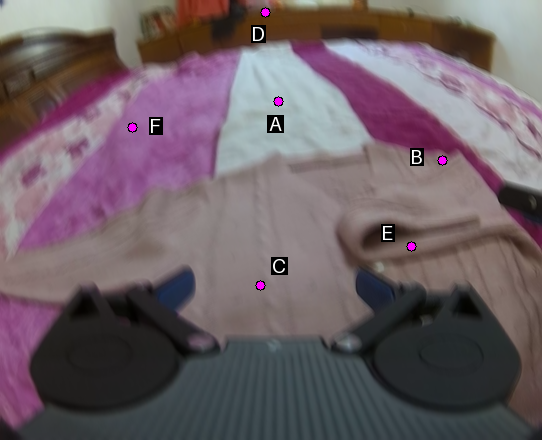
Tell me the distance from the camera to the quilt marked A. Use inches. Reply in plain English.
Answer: Its depth is about 22.5 inches.
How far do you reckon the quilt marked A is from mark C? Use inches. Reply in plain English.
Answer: Around 18.9 inches.
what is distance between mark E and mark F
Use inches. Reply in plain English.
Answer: I'd say 24.9 inches.
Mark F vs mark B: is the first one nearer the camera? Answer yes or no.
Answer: No
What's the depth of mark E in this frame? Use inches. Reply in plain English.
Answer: Roughly 8.8 inches.
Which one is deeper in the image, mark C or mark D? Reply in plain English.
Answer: It's mark D.
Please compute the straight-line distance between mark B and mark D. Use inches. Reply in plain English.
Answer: 87.5 inches
